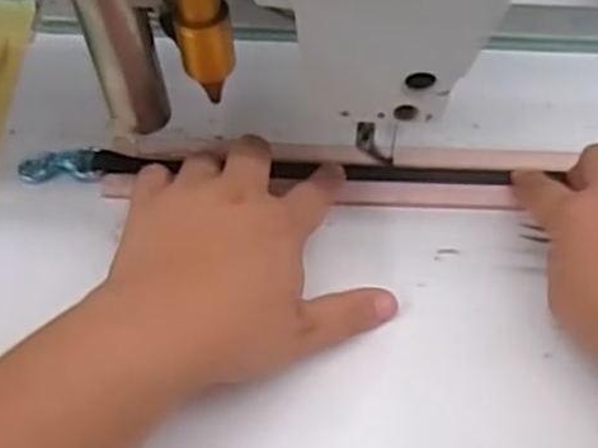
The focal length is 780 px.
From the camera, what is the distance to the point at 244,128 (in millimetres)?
501

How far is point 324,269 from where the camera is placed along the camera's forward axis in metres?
0.423

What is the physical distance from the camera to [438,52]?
13.68 inches

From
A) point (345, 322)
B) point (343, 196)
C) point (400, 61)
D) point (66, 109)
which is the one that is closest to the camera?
point (400, 61)

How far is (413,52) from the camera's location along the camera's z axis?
349 millimetres

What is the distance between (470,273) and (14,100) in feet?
0.998

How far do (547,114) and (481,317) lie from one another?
6.22 inches

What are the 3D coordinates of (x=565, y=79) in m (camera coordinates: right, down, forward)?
(0.178, -0.096, 0.508)

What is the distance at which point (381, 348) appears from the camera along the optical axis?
1.337ft

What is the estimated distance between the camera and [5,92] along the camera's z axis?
0.510 meters

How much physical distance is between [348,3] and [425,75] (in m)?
0.060

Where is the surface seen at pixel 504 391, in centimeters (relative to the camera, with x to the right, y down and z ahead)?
(10.6, 8.6, 39.3)

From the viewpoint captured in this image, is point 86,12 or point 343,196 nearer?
point 86,12

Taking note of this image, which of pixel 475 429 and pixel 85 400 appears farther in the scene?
pixel 475 429

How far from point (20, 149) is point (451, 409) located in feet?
0.978

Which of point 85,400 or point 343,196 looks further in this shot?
point 343,196

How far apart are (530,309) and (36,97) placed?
0.333 metres

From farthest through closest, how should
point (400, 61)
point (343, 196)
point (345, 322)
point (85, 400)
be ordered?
point (343, 196) > point (345, 322) > point (400, 61) > point (85, 400)

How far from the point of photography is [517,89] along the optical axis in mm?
500

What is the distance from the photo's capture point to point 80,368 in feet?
1.014

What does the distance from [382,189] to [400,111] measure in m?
0.081

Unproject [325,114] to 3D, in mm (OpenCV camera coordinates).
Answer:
(14, -54, 385)

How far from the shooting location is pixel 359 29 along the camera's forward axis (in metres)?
0.338
